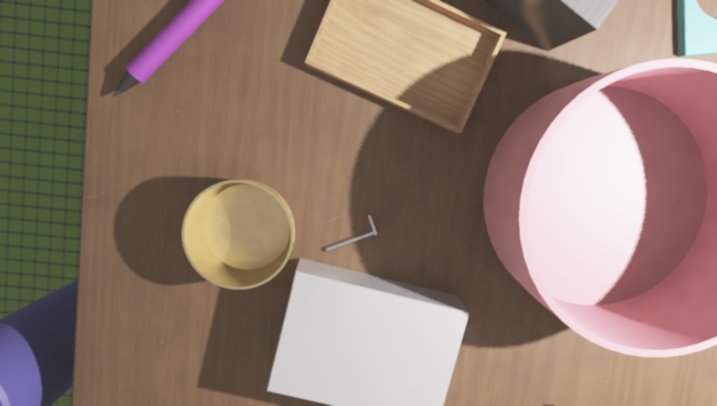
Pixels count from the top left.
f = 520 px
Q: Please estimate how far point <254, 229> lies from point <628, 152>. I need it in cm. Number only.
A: 28.6
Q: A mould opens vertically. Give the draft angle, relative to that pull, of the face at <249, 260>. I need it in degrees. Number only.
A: 90
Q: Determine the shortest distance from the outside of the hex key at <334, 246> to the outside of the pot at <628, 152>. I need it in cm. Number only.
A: 8.1
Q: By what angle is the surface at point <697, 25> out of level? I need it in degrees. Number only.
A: 0
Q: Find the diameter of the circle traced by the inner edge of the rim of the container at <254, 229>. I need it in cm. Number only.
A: 7.1
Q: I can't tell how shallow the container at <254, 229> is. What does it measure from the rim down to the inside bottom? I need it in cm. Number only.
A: 3.5
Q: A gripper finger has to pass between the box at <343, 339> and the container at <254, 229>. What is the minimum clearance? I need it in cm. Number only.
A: 0.8
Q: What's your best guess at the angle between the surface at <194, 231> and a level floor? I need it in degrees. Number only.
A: 84
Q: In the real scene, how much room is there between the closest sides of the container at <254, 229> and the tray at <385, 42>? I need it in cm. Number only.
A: 8.9
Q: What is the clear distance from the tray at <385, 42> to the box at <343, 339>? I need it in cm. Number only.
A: 11.9
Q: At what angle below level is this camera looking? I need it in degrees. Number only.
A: 83
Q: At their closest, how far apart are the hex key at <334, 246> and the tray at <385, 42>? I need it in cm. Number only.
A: 8.1
